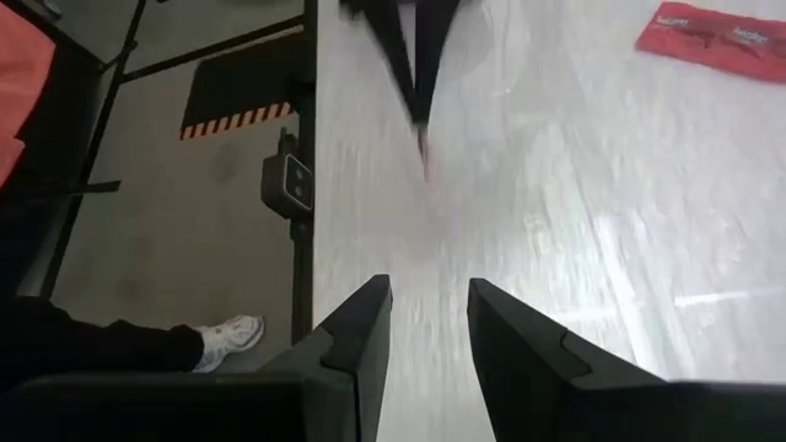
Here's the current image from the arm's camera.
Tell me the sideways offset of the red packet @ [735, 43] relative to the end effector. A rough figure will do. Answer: 0.26 meters to the right
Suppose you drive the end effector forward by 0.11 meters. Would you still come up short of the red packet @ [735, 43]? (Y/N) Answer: Y
